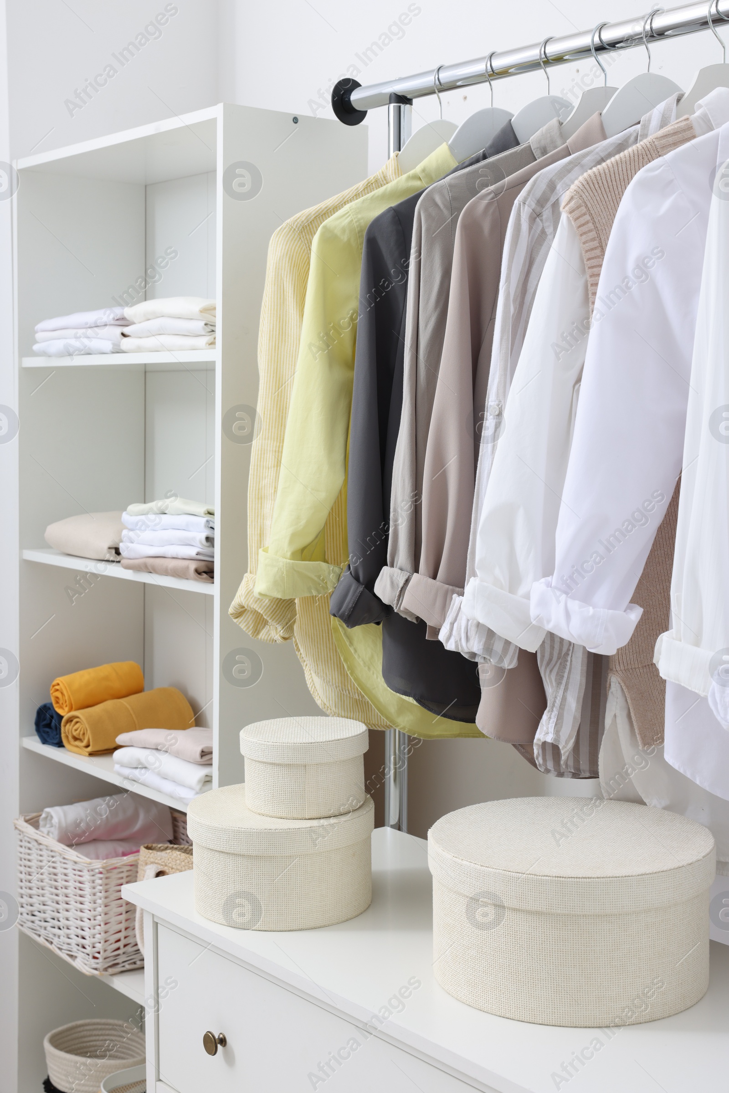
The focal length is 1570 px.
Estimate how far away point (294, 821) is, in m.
2.108
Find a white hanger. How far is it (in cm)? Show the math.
Location: (637, 94)
Opposite edges: (614, 135), (661, 9)
Apparent size = √((661 - 614)² + (135 - 9)²) = 134 px
Actual size ≈ 17.0 cm
Depth = focal length · actual size / apparent size = 1570 · 17.0 / 134 = 199.2 cm
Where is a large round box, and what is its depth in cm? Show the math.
Location: (571, 910)
Opposite edges: (433, 895), (708, 924)
Apparent size = √((708 - 433)² + (924 - 895)²) = 277 px
Actual size ≈ 32.2 cm
Depth = focal length · actual size / apparent size = 1570 · 32.2 / 277 = 182.5 cm
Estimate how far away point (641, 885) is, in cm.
179.8
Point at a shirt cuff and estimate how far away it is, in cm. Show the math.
Location: (582, 619)
Opposite edges: (530, 600), (631, 636)
Apparent size = √((631 - 530)² + (636 - 600)²) = 107 px
Actual size ≈ 12.2 cm
Depth = focal length · actual size / apparent size = 1570 · 12.2 / 107 = 179.0 cm
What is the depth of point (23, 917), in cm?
284.5
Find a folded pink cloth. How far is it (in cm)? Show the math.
Location: (173, 742)
Opposite edges: (118, 736), (212, 748)
Apparent size = √((212 - 118)² + (748 - 736)²) = 95 px
Actual size ≈ 16.2 cm
Depth = focal length · actual size / apparent size = 1570 · 16.2 / 95 = 267.7 cm
